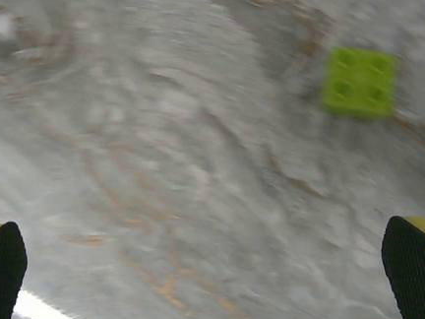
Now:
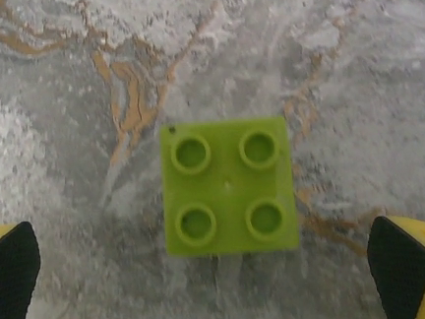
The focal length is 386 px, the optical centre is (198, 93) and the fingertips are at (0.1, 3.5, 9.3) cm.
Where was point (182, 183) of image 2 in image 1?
[338, 70]
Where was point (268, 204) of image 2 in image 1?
[379, 88]
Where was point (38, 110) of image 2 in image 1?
[258, 32]
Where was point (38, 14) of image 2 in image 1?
out of view
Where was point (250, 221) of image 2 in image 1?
[369, 93]
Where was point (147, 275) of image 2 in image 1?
[297, 122]
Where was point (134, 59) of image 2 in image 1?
[314, 18]
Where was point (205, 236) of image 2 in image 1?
[344, 95]
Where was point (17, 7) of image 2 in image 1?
out of view
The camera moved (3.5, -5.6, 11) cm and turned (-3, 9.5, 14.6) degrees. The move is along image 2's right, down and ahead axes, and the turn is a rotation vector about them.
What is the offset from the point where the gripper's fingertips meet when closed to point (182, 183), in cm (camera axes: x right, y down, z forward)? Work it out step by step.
Same point in image 1: (338, 70)
Lens distortion: small
With the camera's turn undone = (338, 70) rotated by (3, -9.5, -14.6) degrees = (258, 26)
Shift in y = 26 - 183 = -157 px
Pixels from centre = 26 - 93 = -67 px
Depth = (focal length × move down - pixels from centre × move ahead) / shift = (386 × (-5.6) - (-67) × 11) / (-157) = (-2161.6 - (-737)) / (-157) = -1424.6 / (-157) = 9.1 cm
Right of the camera = (x - centre x) × depth / focal length = (182 - 198) × 9.1 / 386 = -0.4 cm
Down from the camera = (y - centre y) × depth / focal length = (183 - 93) × 9.1 / 386 = 2.1 cm
From the fingertips = (right, down, depth) - fingertips = (-0.4, 2.1, 9.1) - (0.1, 3.5, 9.3) = (-0.5, -1.4, -0.2) cm
Between the fingers? maybe
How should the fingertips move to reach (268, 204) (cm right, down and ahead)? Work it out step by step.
Same point in image 1: (379, 88)
Lens distortion: small
With the camera's turn undone = (379, 88) rotated by (3, -9.5, -14.6) degrees = (298, 34)
Shift in y = 34 - 204 = -170 px
Pixels from centre = 34 - 93 = -59 px
Depth = (focal length × move down - pixels from centre × move ahead) / shift = (386 × (-5.6) - (-59) × 11) / (-170) = (-2161.6 - (-649)) / (-170) = -1512.6 / (-170) = 8.9 cm
Right of the camera = (x - centre x) × depth / focal length = (268 - 198) × 8.9 / 386 = 1.6 cm
Down from the camera = (y - centre y) × depth / focal length = (204 - 93) × 8.9 / 386 = 2.6 cm
From the fingertips = (right, down, depth) - fingertips = (1.6, 2.6, 8.9) - (0.1, 3.5, 9.3) = (1.5, -0.9, -0.4) cm
Between the fingers? maybe
